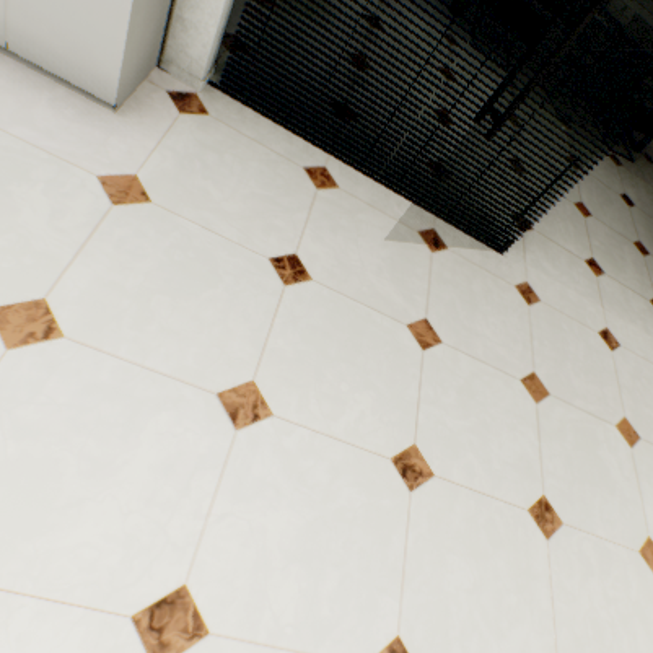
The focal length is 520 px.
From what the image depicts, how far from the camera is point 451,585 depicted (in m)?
1.94

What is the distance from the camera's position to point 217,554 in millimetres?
1682

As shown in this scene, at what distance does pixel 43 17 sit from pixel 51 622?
2184 millimetres

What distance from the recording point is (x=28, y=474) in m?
1.61

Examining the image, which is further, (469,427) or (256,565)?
(469,427)

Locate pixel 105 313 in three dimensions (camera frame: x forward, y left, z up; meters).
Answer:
(1.98, 0.77, 0.04)

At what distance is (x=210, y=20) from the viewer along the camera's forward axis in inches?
103

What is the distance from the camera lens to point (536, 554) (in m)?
2.18

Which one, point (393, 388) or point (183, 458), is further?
point (393, 388)

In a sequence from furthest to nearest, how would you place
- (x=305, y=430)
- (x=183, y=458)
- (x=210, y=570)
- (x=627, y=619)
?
1. (x=627, y=619)
2. (x=305, y=430)
3. (x=183, y=458)
4. (x=210, y=570)

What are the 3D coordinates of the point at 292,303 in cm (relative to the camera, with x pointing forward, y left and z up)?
(238, 13, 9)

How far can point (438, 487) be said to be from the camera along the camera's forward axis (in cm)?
216

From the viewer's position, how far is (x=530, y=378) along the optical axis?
111 inches

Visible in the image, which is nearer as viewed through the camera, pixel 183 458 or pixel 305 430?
pixel 183 458

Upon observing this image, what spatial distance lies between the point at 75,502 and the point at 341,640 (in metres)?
0.93

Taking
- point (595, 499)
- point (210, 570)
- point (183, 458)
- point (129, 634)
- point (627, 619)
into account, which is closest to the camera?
point (129, 634)

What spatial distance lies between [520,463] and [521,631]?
29.6 inches

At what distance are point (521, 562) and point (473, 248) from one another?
6.27 feet

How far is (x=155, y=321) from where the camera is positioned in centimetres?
205

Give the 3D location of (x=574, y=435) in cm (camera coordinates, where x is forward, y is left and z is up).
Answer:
(272, -139, -61)

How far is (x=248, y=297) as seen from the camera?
2.29m

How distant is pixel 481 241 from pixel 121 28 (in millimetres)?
2228

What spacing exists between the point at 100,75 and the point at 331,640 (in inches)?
94.6
